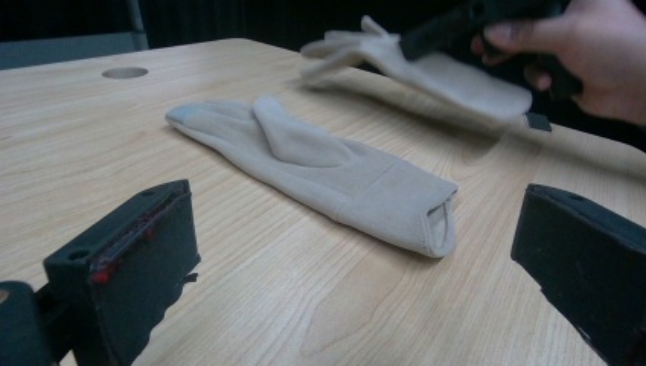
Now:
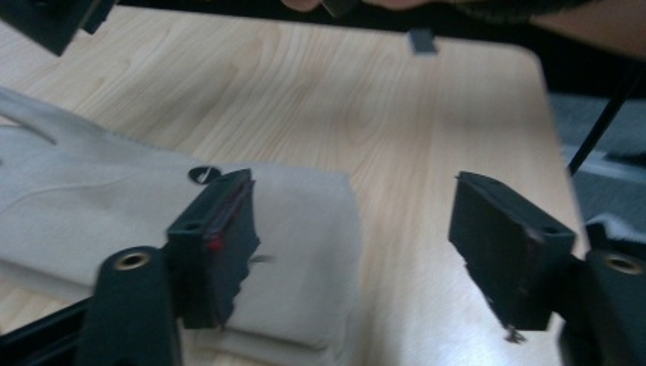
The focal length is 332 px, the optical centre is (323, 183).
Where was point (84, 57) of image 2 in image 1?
[274, 73]
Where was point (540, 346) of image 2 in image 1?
hidden
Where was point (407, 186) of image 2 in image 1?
[506, 199]
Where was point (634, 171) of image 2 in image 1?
out of view
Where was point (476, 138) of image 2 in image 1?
[575, 188]
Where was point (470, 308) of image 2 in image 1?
hidden
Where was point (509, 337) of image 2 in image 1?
hidden
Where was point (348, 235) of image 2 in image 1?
[452, 211]
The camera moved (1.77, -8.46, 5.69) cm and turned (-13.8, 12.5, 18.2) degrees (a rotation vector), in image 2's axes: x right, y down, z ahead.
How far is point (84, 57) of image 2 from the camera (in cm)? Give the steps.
In image 1: (274, 73)
Lens distortion: small
Without the rotation = (274, 73) rotated by (13.8, -12.5, -18.2) degrees = (133, 2)
Shift in y = 2 - 57 = -55 px
Pixels from centre = 2 - 183 = -181 px
Depth = (focal length * move down - pixels from centre * move ahead) / shift = (332 * (-8.46) - (-181) * 5.69) / (-55) = (-2808.72 - (-1029.89)) / (-55) = -1778.83 / (-55) = 32.3 cm
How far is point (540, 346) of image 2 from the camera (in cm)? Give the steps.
In image 1: hidden, so can't triangulate
Depth by eye ≈ 13.7 cm
